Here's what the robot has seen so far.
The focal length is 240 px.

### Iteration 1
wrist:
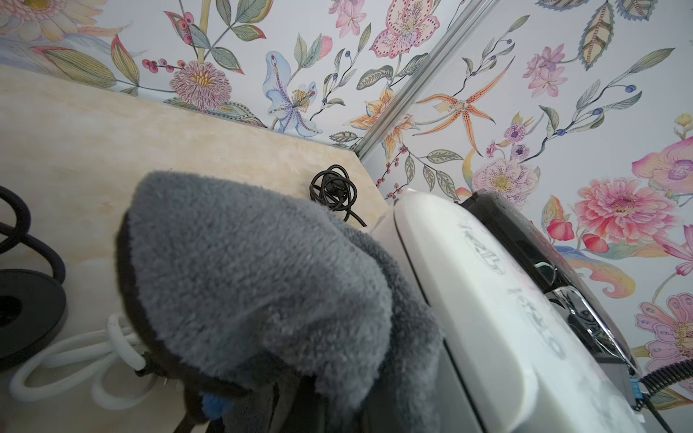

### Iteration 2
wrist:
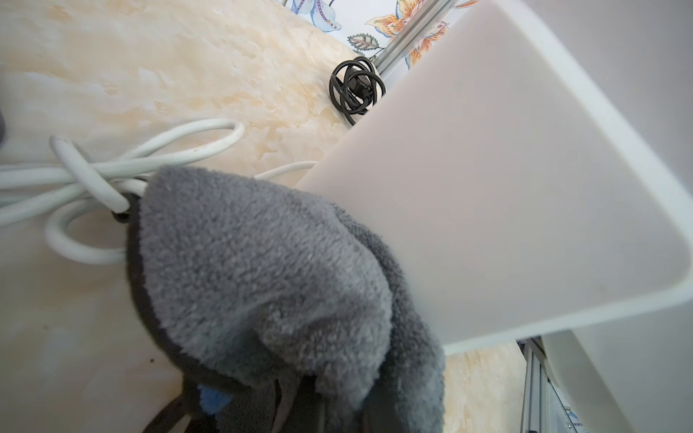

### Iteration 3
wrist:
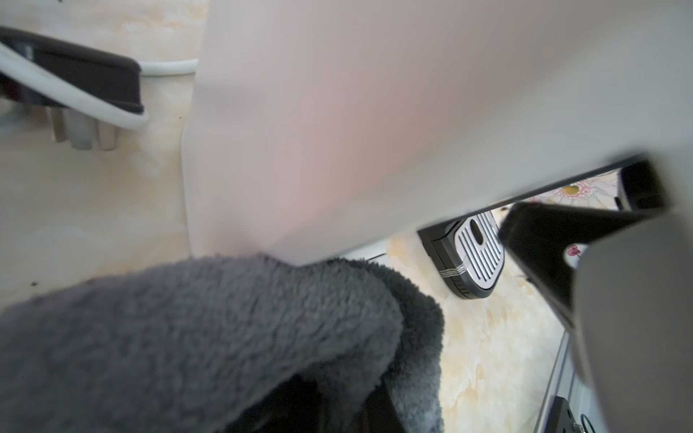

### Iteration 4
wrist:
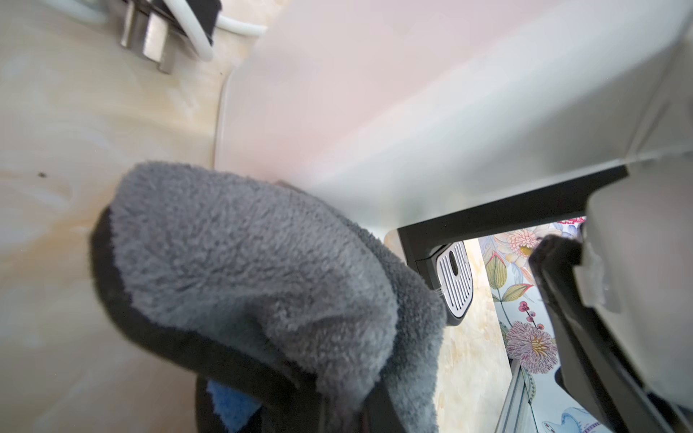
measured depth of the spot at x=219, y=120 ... 13 centimeters
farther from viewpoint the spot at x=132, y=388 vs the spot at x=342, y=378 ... The spot at x=132, y=388
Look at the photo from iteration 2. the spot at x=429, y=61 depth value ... 7 centimeters
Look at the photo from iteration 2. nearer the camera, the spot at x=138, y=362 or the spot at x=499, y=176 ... The spot at x=499, y=176
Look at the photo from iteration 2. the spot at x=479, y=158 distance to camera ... 7 centimeters
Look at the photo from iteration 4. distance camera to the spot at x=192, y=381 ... 10 centimeters
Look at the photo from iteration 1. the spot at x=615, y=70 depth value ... 44 centimeters
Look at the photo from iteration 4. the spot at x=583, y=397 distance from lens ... 10 centimeters
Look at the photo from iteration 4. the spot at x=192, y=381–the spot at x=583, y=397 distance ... 17 centimeters
